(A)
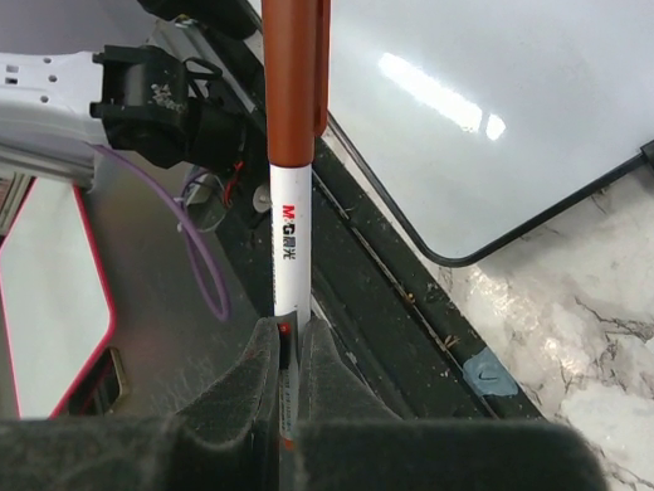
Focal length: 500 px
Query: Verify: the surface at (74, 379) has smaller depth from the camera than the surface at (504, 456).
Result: no
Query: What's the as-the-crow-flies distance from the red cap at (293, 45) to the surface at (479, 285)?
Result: about 10.3 inches
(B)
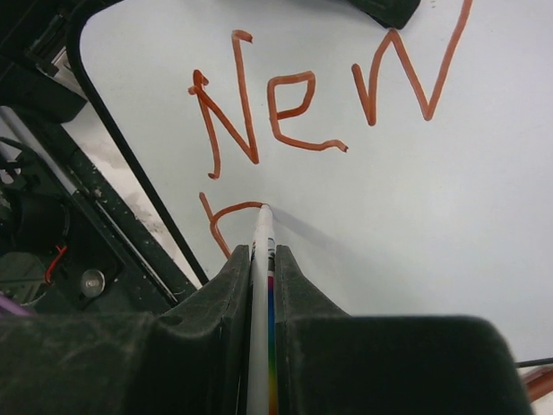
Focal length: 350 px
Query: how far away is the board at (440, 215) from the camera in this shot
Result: about 7.3 inches
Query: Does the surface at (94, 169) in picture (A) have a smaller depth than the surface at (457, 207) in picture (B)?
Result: no
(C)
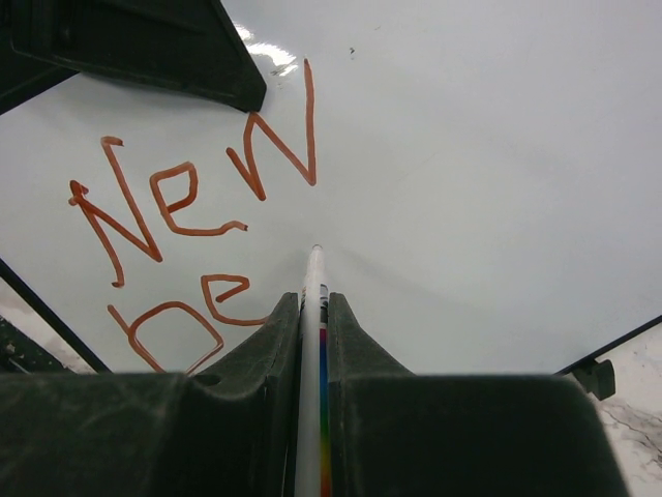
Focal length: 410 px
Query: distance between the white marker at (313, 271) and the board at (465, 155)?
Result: about 4.2 inches
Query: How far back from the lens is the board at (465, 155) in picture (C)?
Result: about 8.2 inches
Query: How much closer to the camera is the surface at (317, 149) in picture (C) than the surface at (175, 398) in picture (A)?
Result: 13.2 inches
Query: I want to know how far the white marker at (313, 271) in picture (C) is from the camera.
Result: about 6.5 inches
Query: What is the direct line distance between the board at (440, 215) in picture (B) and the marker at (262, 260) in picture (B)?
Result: about 4.2 inches
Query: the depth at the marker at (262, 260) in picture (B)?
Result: about 5.3 inches
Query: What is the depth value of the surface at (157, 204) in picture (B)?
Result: about 7.5 inches
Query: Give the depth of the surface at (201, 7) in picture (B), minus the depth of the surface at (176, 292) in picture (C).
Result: -2.5 inches
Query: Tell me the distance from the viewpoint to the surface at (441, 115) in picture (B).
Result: about 6.2 inches
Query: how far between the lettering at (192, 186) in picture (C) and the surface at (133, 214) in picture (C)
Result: about 1.2 inches
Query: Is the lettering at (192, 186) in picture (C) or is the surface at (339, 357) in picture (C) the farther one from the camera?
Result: the lettering at (192, 186) in picture (C)
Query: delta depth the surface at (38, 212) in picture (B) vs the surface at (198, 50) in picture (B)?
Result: about 7.9 inches
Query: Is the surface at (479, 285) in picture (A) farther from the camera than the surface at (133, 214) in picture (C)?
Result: yes
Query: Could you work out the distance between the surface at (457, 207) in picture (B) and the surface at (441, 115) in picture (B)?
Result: about 2.1 inches
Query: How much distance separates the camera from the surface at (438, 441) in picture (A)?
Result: about 1.3 inches
